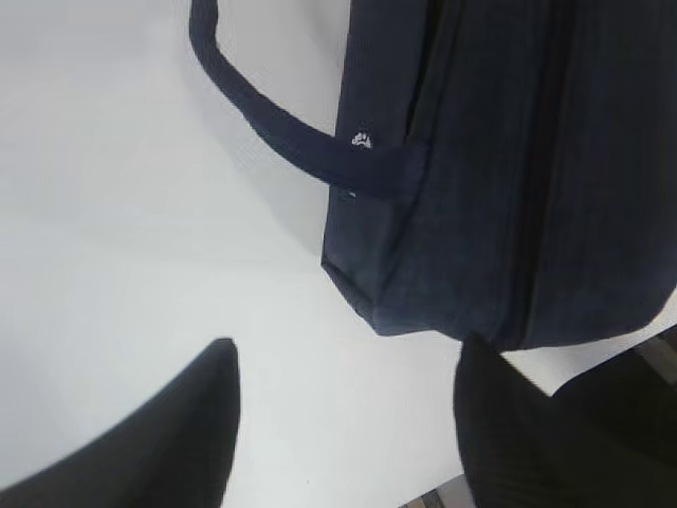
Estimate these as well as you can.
<question>In the robot's wrist image, does the tool tip move up or down to aim at the bag at pixel x=497, y=180?</question>
<answer>up</answer>
